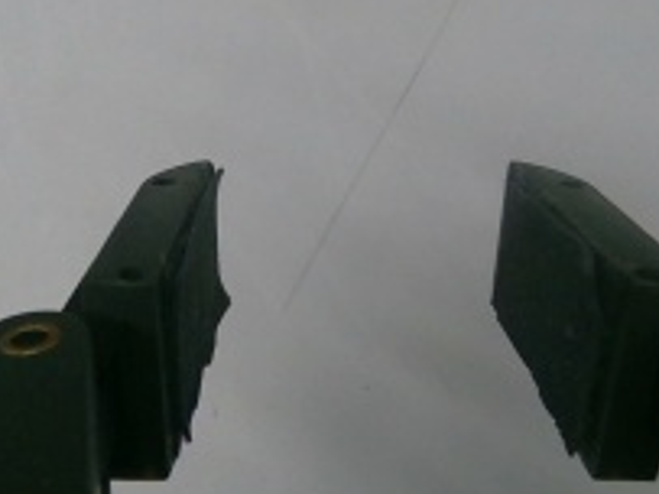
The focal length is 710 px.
Give the 3D distance separating the point at (245,303) and the point at (641,459). Tell me briefly.
Roughly 107 mm in a straight line.

depth from camera for the point at (251,134)
Tell me briefly.
I'd estimate 190 mm.

Is the point at (641,459) nearer to the point the photo was taken from than the point at (391,329)? (yes/no)
yes

